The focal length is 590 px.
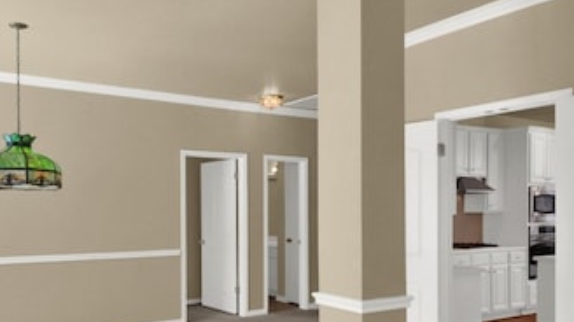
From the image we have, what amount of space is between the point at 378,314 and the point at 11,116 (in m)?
4.16

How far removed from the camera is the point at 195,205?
8.30m

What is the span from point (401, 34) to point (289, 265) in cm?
530

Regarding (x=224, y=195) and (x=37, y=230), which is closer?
(x=37, y=230)

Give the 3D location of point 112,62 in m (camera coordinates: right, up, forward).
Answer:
(-1.57, 0.88, 5.21)

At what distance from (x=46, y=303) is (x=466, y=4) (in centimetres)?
456

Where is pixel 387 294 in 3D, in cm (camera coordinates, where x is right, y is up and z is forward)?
(53, -72, 319)

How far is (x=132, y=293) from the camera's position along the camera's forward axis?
6185 mm

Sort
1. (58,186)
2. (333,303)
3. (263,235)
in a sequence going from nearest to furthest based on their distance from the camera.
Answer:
1. (333,303)
2. (58,186)
3. (263,235)

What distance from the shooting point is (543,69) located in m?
3.74

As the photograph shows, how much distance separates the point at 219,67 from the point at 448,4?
2.28 m

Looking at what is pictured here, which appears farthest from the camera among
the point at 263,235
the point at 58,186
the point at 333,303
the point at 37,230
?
the point at 263,235

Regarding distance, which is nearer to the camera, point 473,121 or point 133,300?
point 133,300

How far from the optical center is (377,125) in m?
3.20

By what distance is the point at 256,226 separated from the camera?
7396 millimetres

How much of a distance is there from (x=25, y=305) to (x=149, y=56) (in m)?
2.71

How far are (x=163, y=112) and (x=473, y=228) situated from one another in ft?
13.9

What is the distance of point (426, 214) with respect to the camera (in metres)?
4.34

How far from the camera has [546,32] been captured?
12.3ft

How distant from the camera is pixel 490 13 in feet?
13.2

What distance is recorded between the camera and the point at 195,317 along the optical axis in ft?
23.0

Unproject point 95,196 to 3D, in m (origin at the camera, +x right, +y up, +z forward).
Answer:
(-2.02, -0.38, 6.02)

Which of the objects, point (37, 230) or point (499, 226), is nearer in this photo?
point (37, 230)
